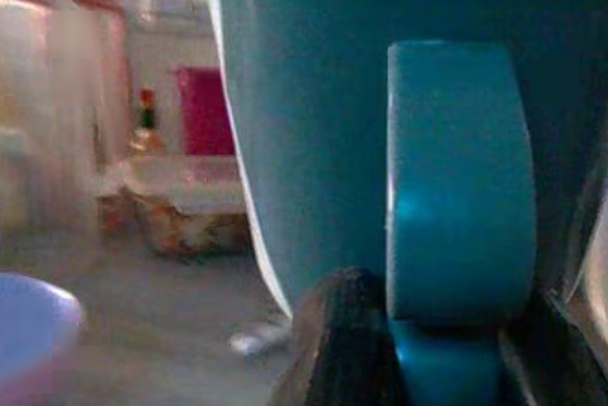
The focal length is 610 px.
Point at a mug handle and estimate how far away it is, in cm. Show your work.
Position in the image: (463, 222)
Edge pixels: (387, 244), (535, 244)
Apparent span = 535 - 387 = 148 px
True span ~ 1.6 cm
Distance = focal length * true span / apparent span = 610 * 1.6 / 148 = 6.6 cm
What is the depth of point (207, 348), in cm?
41.4
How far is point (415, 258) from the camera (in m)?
0.067
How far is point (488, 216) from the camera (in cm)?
6.5
